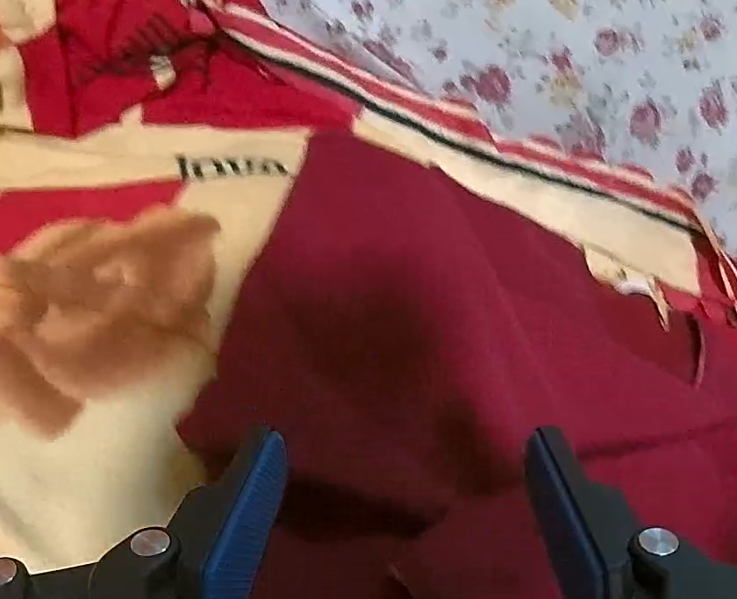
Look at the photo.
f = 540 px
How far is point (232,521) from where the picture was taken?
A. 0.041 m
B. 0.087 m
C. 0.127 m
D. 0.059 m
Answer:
B. 0.087 m
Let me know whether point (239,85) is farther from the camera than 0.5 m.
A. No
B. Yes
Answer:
A. No
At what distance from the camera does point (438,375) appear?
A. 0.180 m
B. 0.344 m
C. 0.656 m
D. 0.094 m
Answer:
A. 0.180 m
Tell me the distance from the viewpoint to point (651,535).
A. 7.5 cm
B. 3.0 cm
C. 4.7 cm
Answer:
A. 7.5 cm
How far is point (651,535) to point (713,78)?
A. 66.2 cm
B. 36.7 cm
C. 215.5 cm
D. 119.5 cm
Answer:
B. 36.7 cm
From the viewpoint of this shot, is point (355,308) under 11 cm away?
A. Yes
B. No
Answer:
B. No
